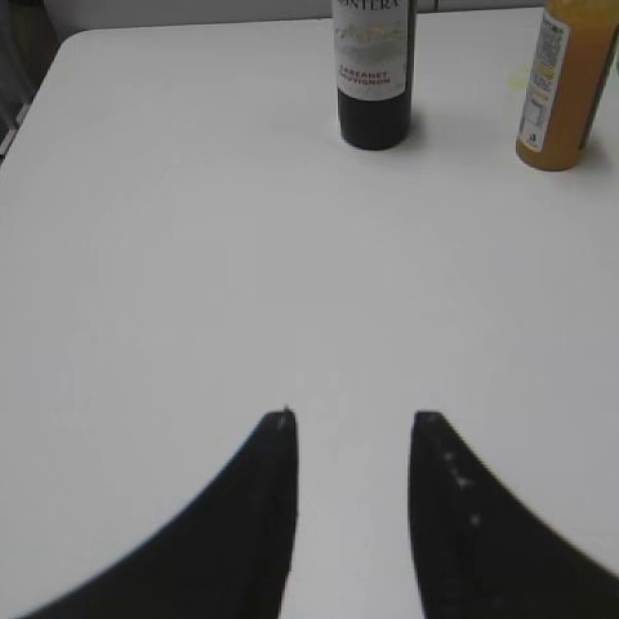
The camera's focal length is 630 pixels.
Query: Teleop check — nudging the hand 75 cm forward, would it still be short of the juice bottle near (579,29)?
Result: Nope
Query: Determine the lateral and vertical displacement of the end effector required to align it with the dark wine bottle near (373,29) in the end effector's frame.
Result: Right by 17 mm, then up by 88 mm
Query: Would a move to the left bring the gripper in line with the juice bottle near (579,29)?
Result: Nope
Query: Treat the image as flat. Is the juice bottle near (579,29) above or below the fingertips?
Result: Above
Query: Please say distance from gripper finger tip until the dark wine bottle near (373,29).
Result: 379 mm
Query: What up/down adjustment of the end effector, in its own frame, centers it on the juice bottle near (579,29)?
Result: Up by 86 mm
